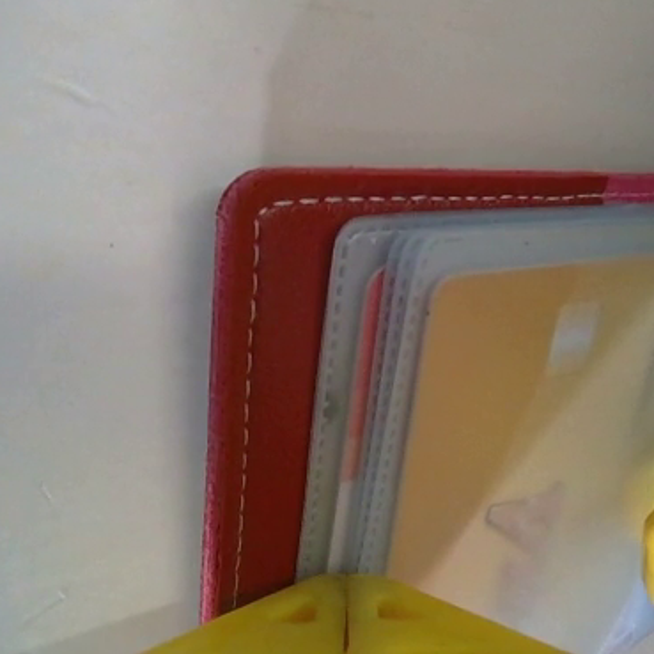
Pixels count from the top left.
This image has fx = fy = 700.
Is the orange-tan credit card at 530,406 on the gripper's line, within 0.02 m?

no

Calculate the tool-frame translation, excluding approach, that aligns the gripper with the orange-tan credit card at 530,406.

0.025 m right, then 0.024 m up

